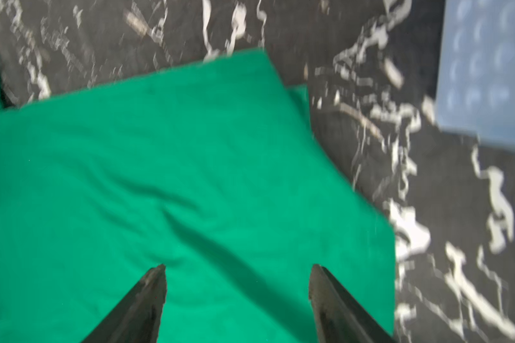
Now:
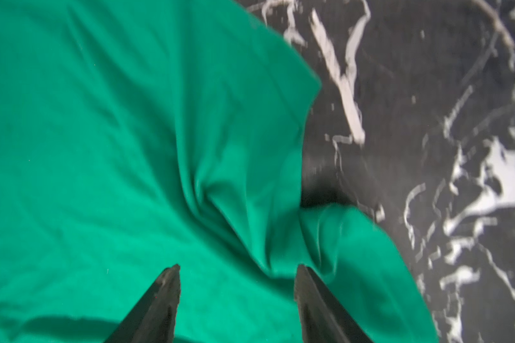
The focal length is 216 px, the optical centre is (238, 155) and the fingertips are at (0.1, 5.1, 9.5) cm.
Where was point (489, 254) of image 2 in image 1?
[419, 293]
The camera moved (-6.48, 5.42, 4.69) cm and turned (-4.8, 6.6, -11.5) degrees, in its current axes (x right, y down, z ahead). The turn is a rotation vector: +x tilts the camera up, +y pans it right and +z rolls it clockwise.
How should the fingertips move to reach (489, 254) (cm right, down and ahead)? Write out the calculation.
Match in image 1: (419, 293)
Lens distortion: small
Corrected for the turn = (419, 293) rotated by (4.8, -6.6, 11.5) degrees = (348, 286)
Disparity in x = 348 - 489 = -141 px
Pixels from centre = 348 - 238 = 110 px
Depth = (focal length * move right - pixels from centre * move ahead) / disparity = (216 * (-6.48) - 110 * 4.69) / (-141) = (-1399.68 - 515.9) / (-141) = -1915.58 / (-141) = 13.6 cm
Right of the camera: about 15.9 cm
Down from the camera: about 5.8 cm
Offset = (right, down, depth) - fingertips = (15.9, 5.8, 13.6) - (0.1, 5.1, 9.5) = (15.8, 0.7, 4.1) cm
If I closed now, would that point be between the fingertips? no
